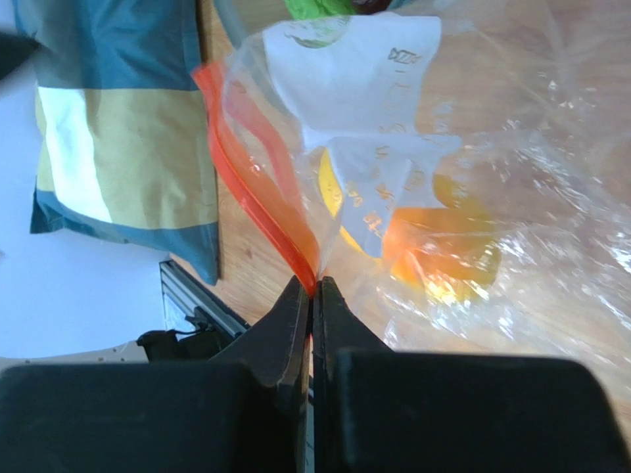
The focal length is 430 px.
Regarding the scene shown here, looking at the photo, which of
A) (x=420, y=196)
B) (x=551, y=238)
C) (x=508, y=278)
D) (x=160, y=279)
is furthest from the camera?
(x=160, y=279)

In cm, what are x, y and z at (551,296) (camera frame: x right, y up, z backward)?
(14.9, -3.8, -26.8)

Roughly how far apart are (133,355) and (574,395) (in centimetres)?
66.2

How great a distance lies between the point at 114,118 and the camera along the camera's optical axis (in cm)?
55.8

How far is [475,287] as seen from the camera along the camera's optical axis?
30.1 centimetres

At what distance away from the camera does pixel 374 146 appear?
30.8 centimetres

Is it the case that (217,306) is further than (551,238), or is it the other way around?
(217,306)

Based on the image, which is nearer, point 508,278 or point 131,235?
point 508,278

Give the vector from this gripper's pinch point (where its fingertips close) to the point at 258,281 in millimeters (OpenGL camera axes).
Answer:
(-76, -45, -434)

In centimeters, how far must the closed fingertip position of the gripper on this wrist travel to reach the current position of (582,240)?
18.7

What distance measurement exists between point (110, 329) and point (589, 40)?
3.180ft

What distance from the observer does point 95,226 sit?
693 mm

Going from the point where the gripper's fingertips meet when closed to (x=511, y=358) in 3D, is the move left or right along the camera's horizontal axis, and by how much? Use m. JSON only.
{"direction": "right", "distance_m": 0.018}

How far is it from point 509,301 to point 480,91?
0.14 metres

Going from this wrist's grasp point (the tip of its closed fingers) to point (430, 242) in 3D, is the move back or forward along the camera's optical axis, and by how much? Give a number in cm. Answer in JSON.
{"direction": "forward", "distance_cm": 15.9}

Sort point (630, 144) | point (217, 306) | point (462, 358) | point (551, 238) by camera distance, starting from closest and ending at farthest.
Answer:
point (462, 358) < point (630, 144) < point (551, 238) < point (217, 306)

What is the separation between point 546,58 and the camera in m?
0.24

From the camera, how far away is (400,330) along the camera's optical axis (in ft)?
1.18

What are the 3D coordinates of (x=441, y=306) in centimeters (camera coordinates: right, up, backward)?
(9.6, -5.3, -32.5)

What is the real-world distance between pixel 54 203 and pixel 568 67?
2.479 ft

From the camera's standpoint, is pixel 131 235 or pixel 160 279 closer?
pixel 131 235

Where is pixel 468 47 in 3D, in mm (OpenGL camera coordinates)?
(101, 125, -278)

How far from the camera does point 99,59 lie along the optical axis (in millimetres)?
543

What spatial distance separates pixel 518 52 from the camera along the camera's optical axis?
0.26 meters

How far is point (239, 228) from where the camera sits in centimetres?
60.2

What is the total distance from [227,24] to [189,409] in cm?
57.5

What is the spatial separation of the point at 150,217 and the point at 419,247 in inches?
17.02
